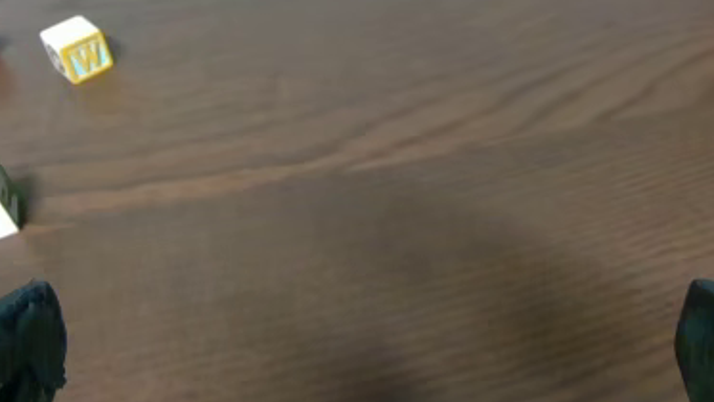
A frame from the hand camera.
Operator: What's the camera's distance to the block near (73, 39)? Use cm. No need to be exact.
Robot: Looks like 40 cm.
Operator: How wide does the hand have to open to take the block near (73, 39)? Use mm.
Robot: Probably around 36 mm.
